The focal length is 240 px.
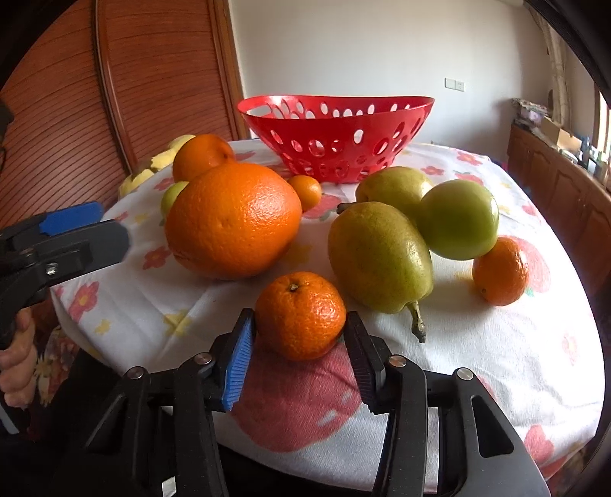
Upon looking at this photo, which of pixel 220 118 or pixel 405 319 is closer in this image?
pixel 405 319

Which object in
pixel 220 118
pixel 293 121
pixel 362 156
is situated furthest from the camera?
pixel 220 118

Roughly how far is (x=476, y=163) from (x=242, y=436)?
0.474 meters

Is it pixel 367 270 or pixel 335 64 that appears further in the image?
pixel 335 64

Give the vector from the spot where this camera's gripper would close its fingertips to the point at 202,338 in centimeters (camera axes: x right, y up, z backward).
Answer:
(-6.2, -1.7, -0.3)

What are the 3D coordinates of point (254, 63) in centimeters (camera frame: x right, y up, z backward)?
(-42.4, 177.9, -165.1)

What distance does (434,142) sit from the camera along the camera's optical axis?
5.390 feet

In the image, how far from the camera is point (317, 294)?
0.340ft

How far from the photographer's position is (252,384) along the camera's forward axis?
0.109m

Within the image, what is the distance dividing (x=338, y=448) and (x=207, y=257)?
0.397 ft

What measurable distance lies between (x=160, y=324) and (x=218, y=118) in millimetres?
1263

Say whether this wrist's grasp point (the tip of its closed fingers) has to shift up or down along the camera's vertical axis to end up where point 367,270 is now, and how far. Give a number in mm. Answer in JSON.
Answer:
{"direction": "up", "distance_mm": 28}

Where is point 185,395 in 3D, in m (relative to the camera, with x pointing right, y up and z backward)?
(-0.035, -0.044, -0.057)

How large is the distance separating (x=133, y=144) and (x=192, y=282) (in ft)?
2.840

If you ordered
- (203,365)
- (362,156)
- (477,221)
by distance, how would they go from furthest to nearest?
(362,156) → (477,221) → (203,365)

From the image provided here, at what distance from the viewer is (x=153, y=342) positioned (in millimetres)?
130

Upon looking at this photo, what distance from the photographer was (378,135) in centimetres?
18.3

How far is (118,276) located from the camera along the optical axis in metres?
0.183

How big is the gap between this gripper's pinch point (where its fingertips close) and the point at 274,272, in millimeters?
50

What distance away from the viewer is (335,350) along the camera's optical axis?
0.121m

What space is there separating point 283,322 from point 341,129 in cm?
16.1

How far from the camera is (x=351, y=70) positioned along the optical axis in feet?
4.866

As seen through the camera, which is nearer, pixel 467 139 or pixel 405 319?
pixel 405 319

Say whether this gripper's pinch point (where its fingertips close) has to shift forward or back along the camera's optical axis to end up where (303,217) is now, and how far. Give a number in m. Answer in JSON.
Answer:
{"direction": "forward", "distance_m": 0.089}

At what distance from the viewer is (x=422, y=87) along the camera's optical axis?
135.8 cm

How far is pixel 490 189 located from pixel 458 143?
193.1 cm

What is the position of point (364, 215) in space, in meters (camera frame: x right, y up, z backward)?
(0.034, 0.019, -0.119)
